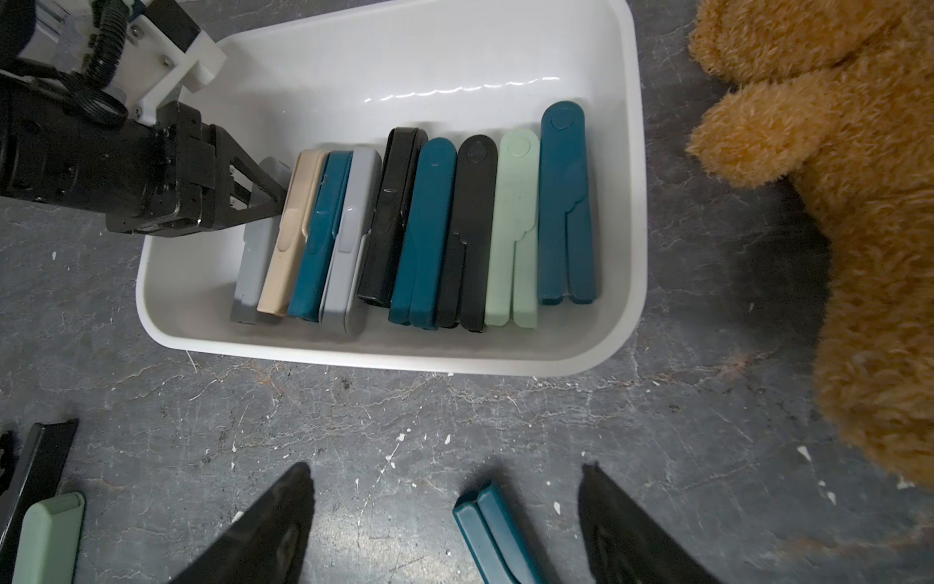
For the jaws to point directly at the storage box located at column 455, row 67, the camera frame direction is up.
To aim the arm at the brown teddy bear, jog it 20.4 cm to the right and 8.7 cm up.
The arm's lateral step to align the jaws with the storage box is 0.2 cm to the right.
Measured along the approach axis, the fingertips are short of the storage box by 26.0 cm.
